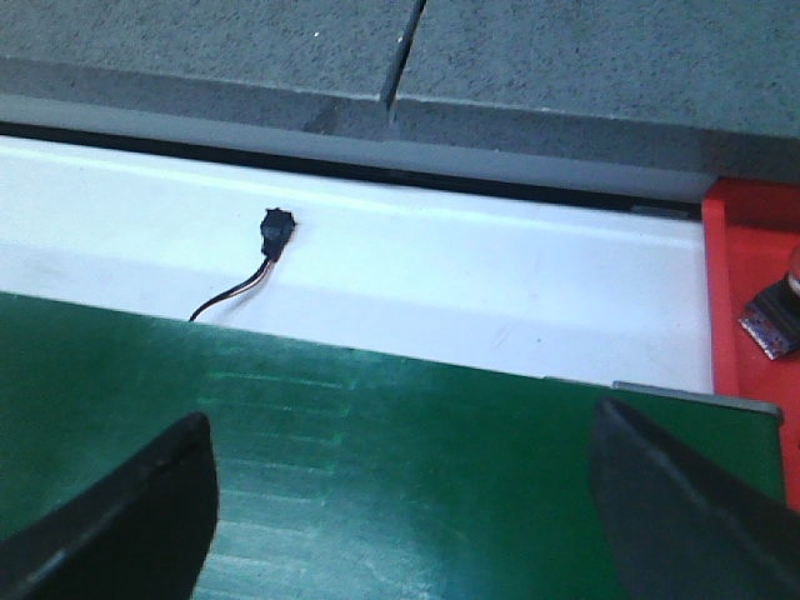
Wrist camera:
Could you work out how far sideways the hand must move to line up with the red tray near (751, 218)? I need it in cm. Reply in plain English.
The left/right gap between the gripper fingers and the red tray measures 23.5 centimeters right.
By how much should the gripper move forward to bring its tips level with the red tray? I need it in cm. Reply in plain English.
Looking down the gripper's axis, the fingertips are behind the red tray by 31.3 centimeters.
